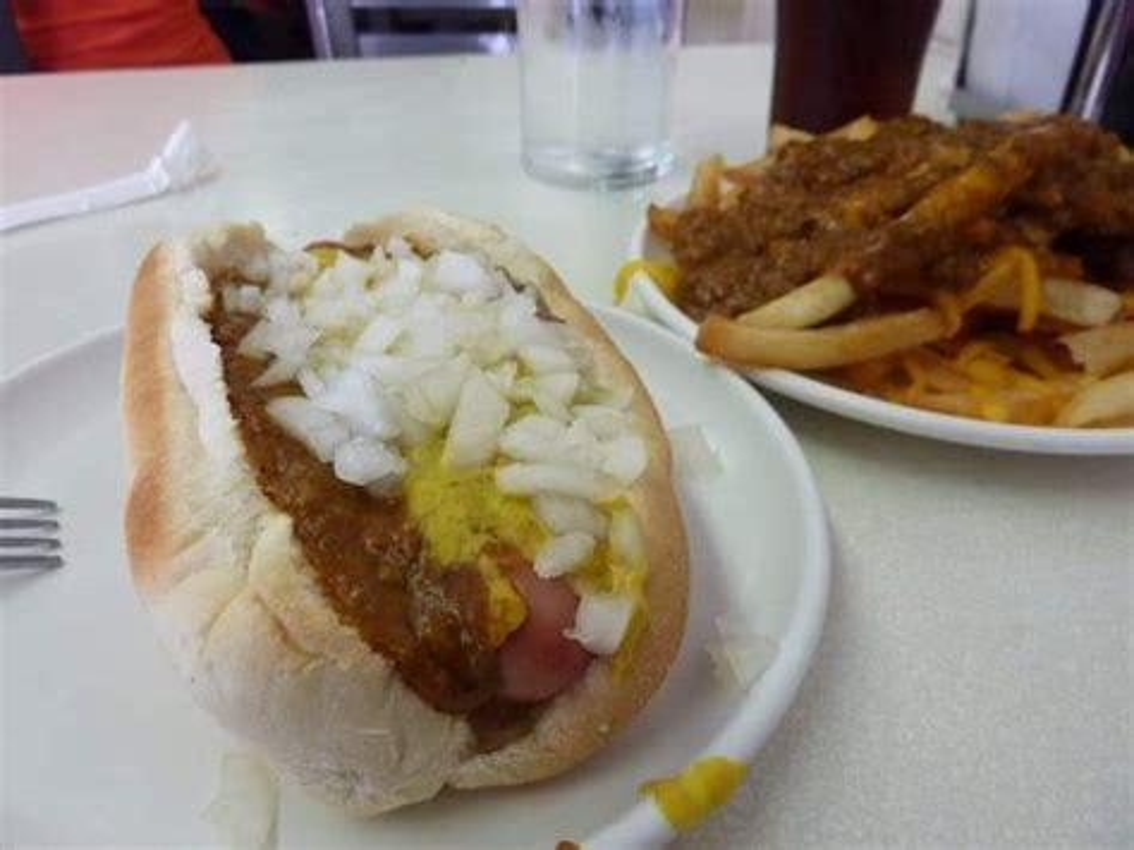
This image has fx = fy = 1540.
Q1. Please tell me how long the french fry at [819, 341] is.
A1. about 6.6 cm

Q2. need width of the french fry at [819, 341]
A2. about 1.0 cm

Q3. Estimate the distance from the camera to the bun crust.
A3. about 30.1 cm

